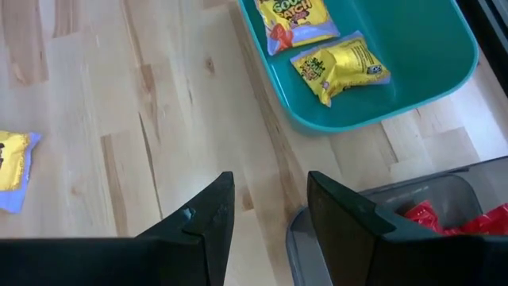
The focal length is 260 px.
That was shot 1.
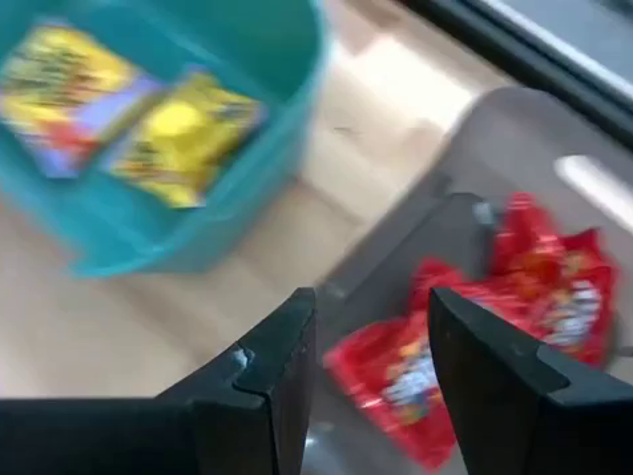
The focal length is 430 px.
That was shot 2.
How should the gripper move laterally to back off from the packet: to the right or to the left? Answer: right
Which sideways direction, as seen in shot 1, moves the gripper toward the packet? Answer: right
